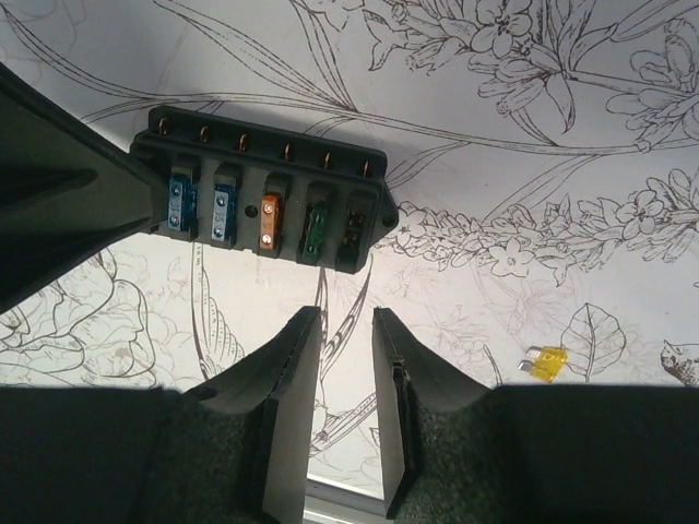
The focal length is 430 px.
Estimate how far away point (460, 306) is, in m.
0.21
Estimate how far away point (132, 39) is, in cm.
15.8
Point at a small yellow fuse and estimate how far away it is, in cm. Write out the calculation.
Location: (547, 360)
Endpoints: (527, 351), (559, 368)
Span in pixels = √((559 - 527)² + (368 - 351)²) = 36 px
Real span ≈ 1.9 cm
Distance from the camera = focal length × real span / span in pixels = 430 × 1.9 / 36 = 22.7 cm
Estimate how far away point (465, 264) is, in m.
0.20
